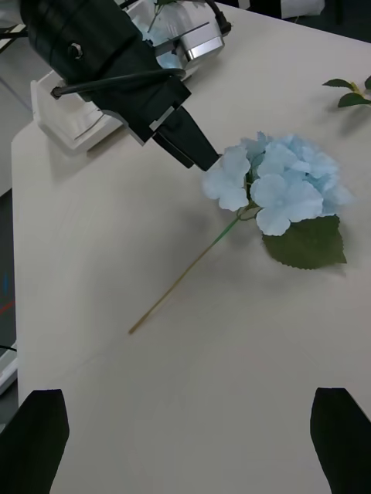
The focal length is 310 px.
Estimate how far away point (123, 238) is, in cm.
49.1
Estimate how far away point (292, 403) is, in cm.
27.4
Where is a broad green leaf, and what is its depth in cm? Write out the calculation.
Location: (317, 242)
Edge pixels: (268, 252), (342, 238)
Span in pixels = √((342 − 268)² + (252 − 238)²) = 75 px
Actual span ≈ 8.0 cm
Distance = focal length × actual span ÷ span in pixels = 310 × 8.0 ÷ 75 = 33.1 cm
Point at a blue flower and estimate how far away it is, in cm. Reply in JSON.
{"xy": [228, 182], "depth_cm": 31.3}
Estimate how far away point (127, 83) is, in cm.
26.8
